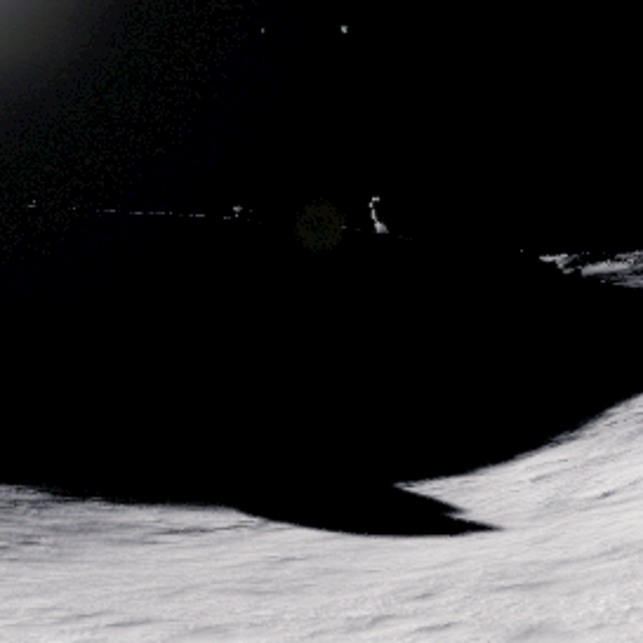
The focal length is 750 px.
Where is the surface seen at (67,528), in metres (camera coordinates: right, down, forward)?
(-6.00, 5.18, 19.95)

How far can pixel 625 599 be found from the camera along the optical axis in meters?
8.99

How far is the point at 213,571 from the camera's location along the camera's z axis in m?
14.2

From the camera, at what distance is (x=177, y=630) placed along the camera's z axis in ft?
32.4

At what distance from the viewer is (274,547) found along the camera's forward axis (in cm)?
1688

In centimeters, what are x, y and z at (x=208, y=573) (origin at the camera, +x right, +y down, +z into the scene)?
(-186, 454, 1398)

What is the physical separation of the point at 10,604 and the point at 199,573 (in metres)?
3.06

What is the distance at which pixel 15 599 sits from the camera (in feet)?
41.2

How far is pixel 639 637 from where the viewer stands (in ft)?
24.0

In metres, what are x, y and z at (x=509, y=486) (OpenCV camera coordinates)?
(6.05, 5.25, 22.92)

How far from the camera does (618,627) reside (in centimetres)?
779

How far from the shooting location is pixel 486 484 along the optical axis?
23980mm

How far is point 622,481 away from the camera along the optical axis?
20.5 meters
